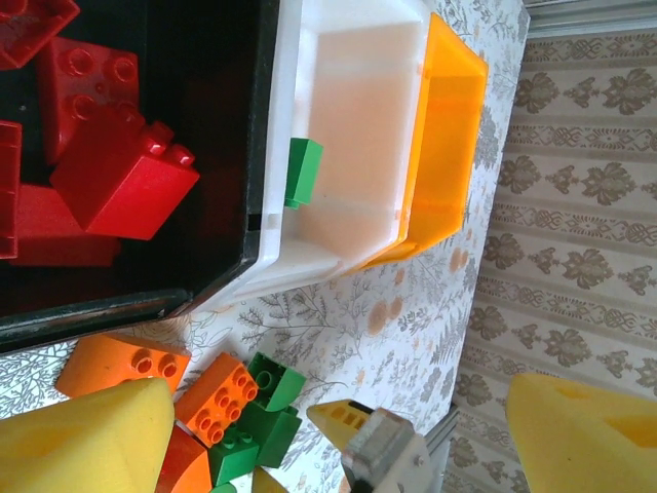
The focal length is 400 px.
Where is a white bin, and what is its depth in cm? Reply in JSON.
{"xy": [358, 113], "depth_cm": 26.2}
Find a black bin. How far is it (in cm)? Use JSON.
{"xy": [104, 313], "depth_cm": 15.8}
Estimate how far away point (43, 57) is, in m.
0.146
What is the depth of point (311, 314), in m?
0.339
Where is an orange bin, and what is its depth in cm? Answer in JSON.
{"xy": [451, 135], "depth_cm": 34.8}
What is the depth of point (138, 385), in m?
0.084
